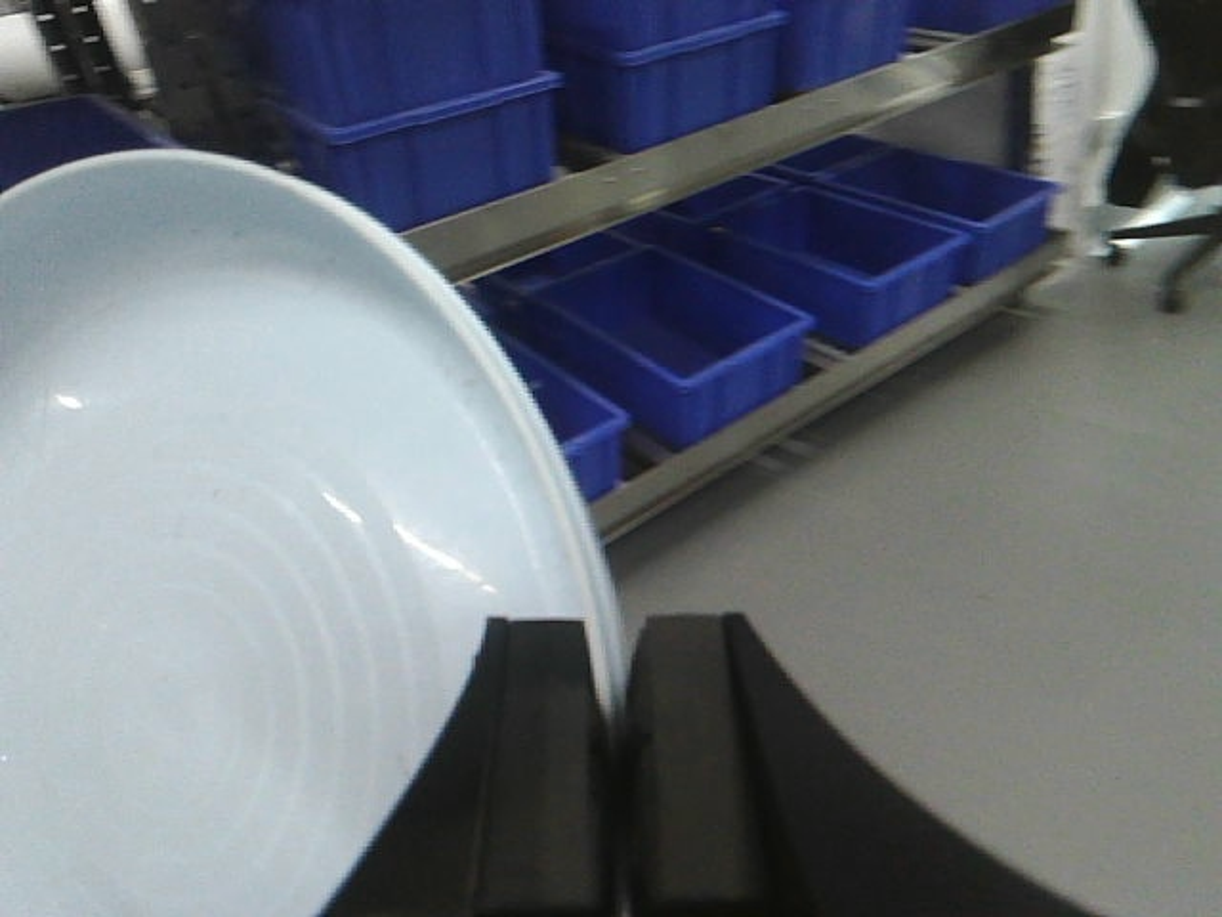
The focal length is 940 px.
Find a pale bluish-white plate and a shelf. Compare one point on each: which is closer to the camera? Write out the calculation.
Pale bluish-white plate: pixel (231, 575), depth: about 18.8 cm
Shelf: pixel (726, 161), depth: about 167.8 cm
Depths: 18.8 < 167.8
Answer: pale bluish-white plate
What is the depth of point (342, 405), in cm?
18.3
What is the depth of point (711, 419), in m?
1.839
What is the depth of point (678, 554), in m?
1.834
